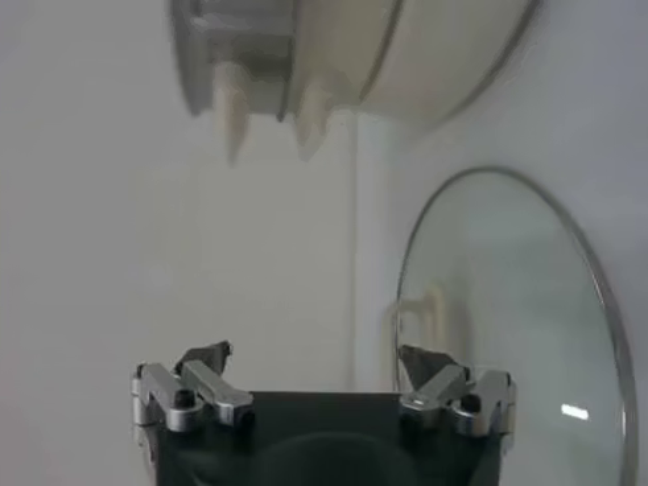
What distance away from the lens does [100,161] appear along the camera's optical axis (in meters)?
0.623

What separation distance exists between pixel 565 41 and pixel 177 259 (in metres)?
0.537

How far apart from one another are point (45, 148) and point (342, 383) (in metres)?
0.562

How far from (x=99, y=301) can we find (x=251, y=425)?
1.816 feet

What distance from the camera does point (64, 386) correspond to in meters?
0.600

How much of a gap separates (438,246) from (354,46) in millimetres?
202

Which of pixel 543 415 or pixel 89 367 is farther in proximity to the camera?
pixel 89 367

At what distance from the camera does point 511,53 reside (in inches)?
11.84

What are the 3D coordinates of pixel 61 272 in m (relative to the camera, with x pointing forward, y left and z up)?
(0.608, 0.383, -0.043)

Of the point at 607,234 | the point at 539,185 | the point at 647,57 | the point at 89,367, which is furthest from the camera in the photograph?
the point at 89,367

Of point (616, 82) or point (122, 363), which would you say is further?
point (122, 363)

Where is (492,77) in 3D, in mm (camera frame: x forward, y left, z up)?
(322, -122, 120)

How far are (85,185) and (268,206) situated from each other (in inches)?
10.71

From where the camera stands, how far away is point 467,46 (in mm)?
280

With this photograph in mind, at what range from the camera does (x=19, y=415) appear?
23.19 inches

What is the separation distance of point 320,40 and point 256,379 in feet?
1.670

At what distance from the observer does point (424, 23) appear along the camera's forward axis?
265 millimetres

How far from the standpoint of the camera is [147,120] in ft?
2.085

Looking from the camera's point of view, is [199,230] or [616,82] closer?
[616,82]

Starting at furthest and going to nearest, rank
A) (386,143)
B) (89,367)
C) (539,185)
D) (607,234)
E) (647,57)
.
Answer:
1. (89,367)
2. (386,143)
3. (539,185)
4. (607,234)
5. (647,57)

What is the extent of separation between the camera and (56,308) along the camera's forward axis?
0.604 m

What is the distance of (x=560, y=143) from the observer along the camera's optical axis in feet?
0.861

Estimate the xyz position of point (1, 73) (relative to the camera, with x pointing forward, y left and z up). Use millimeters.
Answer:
(601, 469, 247)
